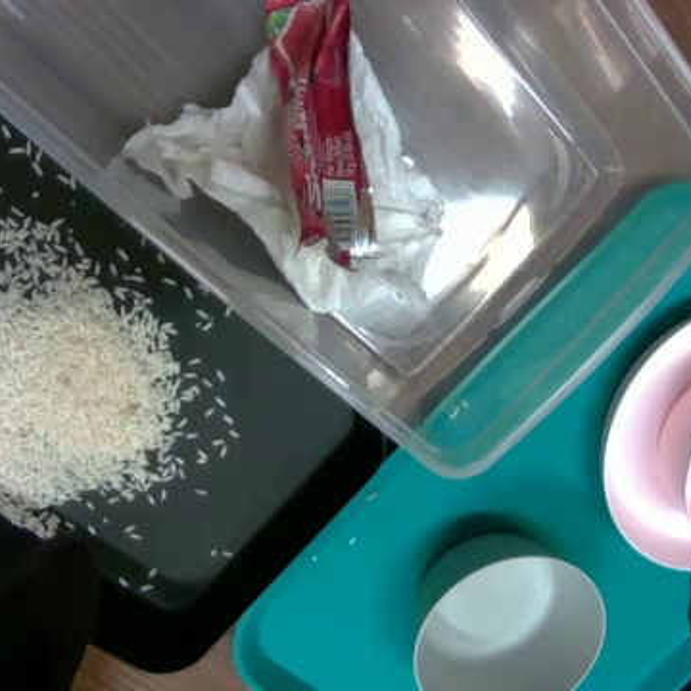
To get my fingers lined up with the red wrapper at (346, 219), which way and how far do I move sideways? That's 0.023 m left.
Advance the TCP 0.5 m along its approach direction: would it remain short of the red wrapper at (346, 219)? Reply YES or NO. NO.
